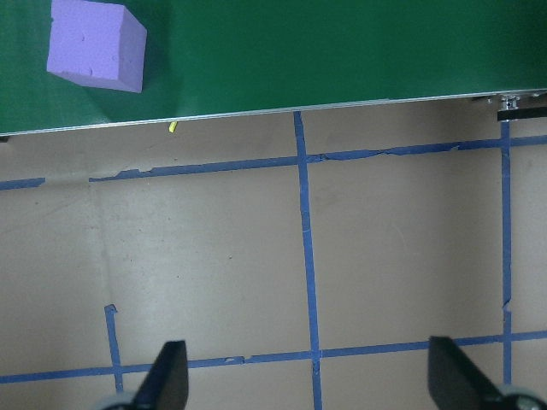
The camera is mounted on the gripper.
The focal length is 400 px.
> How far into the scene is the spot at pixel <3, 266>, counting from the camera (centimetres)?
47.5 centimetres
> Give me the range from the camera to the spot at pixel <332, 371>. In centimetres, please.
49.3 centimetres
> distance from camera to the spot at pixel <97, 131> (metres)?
0.457 metres
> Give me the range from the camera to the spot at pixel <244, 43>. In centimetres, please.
37.3 centimetres
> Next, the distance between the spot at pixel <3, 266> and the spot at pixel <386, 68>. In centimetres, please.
49.0 centimetres
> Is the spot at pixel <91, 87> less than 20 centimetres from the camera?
no
